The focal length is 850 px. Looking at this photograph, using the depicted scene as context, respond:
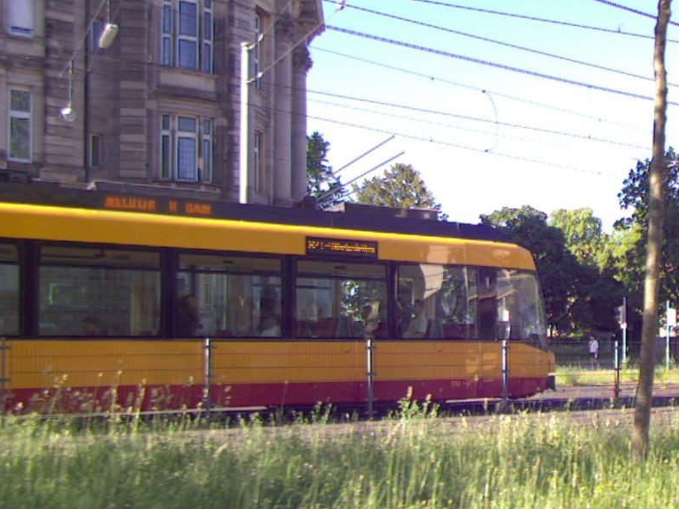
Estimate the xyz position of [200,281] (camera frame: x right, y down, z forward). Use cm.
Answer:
(-201, 40, 1315)

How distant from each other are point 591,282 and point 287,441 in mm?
52382

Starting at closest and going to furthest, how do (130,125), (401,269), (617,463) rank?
(617,463) → (401,269) → (130,125)

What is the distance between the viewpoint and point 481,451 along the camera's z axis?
6598 mm

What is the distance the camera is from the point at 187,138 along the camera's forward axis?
137ft

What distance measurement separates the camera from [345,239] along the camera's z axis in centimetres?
1409

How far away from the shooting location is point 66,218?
12511 mm

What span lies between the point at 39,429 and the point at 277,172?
34.5 meters

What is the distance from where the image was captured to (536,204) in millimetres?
59807

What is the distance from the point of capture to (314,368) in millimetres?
13579

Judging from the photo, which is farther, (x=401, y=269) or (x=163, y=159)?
(x=163, y=159)

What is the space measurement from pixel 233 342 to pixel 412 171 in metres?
58.1

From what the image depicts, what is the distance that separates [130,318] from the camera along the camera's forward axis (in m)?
12.8

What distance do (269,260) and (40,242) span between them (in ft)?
12.2

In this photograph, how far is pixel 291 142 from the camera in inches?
1786

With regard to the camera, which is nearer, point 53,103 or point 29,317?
point 29,317

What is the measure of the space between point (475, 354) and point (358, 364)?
2234 mm

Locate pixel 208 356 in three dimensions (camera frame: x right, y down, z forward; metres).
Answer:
(-1.89, 1.46, 12.98)

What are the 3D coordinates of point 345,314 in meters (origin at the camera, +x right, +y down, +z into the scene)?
(0.12, 0.98, 14.31)

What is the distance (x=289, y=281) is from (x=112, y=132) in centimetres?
2390

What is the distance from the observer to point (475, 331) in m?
14.5

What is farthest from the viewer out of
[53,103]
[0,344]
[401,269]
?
[53,103]

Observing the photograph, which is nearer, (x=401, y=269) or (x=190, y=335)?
(x=190, y=335)
